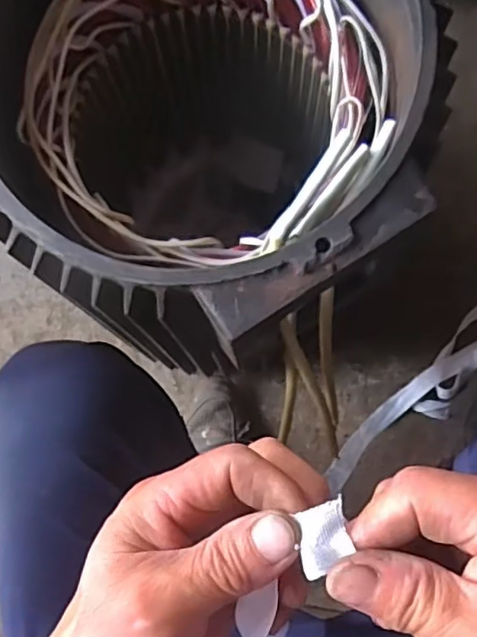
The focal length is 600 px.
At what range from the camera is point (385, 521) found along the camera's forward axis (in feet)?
0.642

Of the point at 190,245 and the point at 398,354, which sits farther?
the point at 398,354

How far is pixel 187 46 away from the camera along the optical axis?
66.6cm

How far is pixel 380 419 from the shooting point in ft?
2.654

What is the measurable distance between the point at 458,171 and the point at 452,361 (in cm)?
28.1

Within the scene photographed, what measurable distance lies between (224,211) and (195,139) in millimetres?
117

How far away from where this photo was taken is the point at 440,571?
0.620 feet

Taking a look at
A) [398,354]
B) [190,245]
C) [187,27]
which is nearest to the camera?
[190,245]

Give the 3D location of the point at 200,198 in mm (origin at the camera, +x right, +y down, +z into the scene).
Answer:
(-56, -168, 917)

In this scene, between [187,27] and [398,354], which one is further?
[398,354]

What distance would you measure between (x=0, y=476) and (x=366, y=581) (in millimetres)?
267

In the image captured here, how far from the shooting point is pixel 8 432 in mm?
367

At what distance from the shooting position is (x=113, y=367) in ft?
1.332

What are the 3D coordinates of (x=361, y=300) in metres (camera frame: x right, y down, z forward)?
(0.171, -0.018, 0.845)

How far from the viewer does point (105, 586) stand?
207 millimetres

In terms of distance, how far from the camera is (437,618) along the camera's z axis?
0.180m

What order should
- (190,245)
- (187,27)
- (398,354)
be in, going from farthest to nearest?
1. (398,354)
2. (187,27)
3. (190,245)

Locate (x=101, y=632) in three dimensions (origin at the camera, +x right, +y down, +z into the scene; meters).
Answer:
(-0.049, 0.112, 0.198)

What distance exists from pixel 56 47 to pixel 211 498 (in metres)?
0.440

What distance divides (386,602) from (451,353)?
0.694m

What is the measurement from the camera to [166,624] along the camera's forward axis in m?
0.193

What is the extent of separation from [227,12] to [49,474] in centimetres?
47.2
